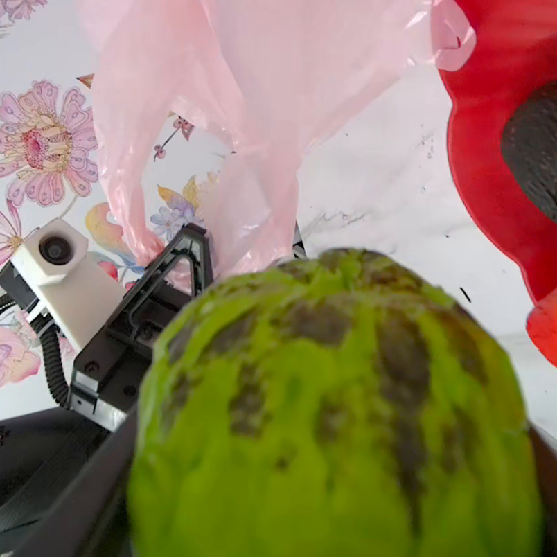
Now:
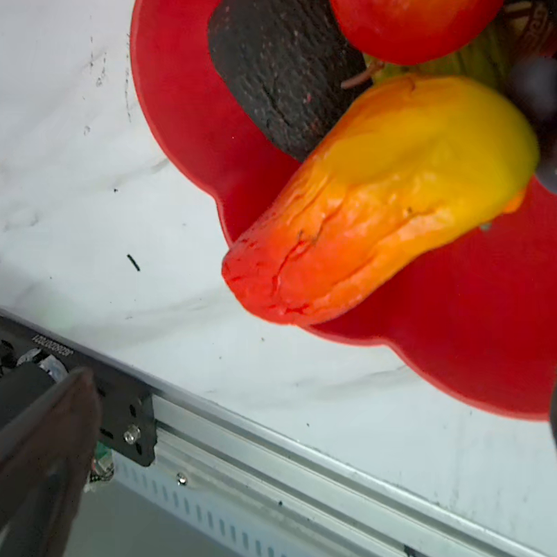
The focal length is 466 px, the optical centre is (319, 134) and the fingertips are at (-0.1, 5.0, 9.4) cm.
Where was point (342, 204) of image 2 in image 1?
out of view
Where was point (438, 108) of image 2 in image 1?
out of view
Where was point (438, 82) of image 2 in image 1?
out of view
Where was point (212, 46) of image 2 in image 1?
[504, 154]
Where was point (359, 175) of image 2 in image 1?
out of view
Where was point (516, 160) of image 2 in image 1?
out of view
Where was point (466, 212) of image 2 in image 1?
out of view
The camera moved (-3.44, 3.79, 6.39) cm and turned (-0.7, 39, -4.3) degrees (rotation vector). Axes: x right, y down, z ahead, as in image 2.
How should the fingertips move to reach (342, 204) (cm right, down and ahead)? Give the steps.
In image 1: out of view, so can't triangulate
Depth ≈ 12.5 cm
Right of the camera = (x − centre x) × depth / focal length = (342 − 319) × 12.5 / 466 = 0.6 cm
Down from the camera = (y − centre y) × depth / focal length = (204 − 134) × 12.5 / 466 = 1.9 cm
Offset = (right, down, depth) − fingertips = (0.6, 1.9, 12.5) − (-0.1, 5.0, 9.4) = (0.7, -3.1, 3.1) cm
Is that point where the fingertips would close? no
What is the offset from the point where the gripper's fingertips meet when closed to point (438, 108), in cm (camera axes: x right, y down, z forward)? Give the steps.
In image 1: out of view, so can't triangulate
Depth ≈ 11.0 cm
Right of the camera = (x − centre x) × depth / focal length = (438 − 319) × 11.0 / 466 = 2.8 cm
Down from the camera = (y − centre y) × depth / focal length = (108 − 134) × 11.0 / 466 = -0.6 cm
Offset = (right, down, depth) − fingertips = (2.8, -0.6, 11.0) − (-0.1, 5.0, 9.4) = (2.9, -5.6, 1.6) cm
Is that point where the fingertips would close? no
